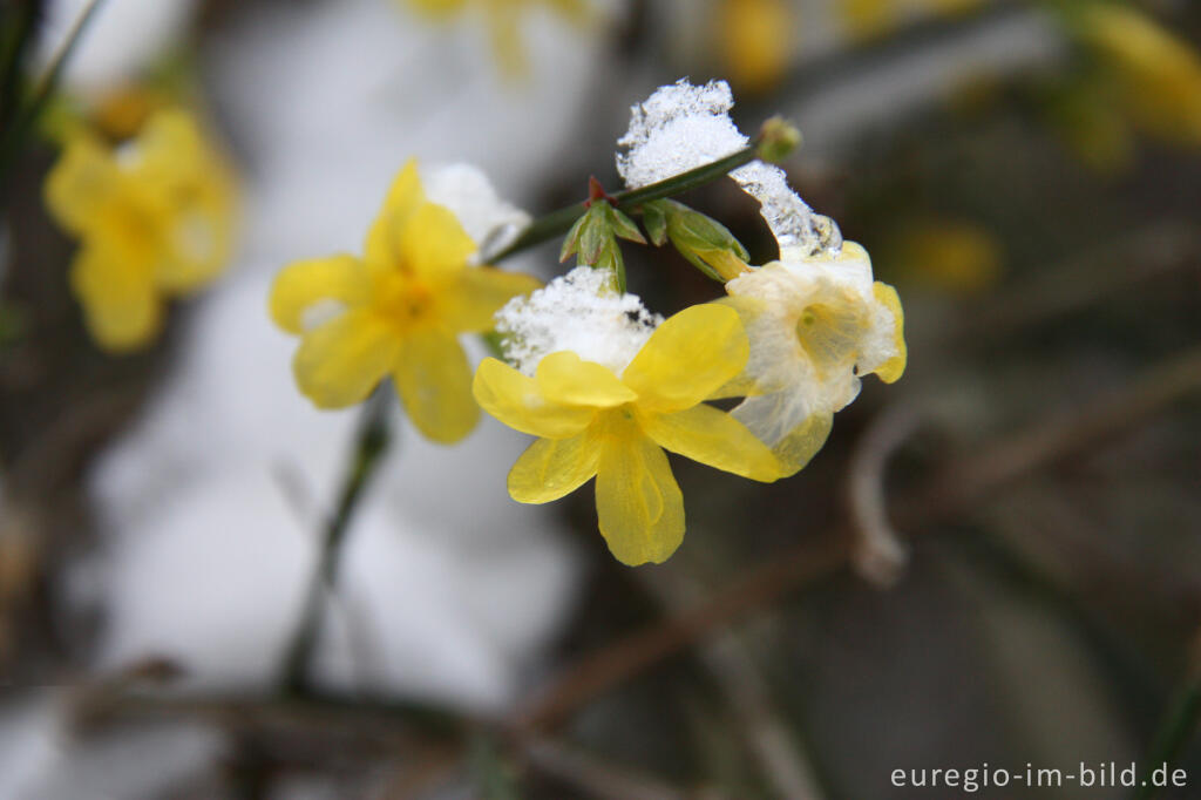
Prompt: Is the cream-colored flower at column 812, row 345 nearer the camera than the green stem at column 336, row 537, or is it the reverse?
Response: The cream-colored flower

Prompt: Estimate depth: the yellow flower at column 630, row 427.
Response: 3.7 inches

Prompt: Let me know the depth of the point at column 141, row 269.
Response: 6.7 inches

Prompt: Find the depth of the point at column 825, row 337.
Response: 3.4 inches

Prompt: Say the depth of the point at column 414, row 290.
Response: 4.1 inches

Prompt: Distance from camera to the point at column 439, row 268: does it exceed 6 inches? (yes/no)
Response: No

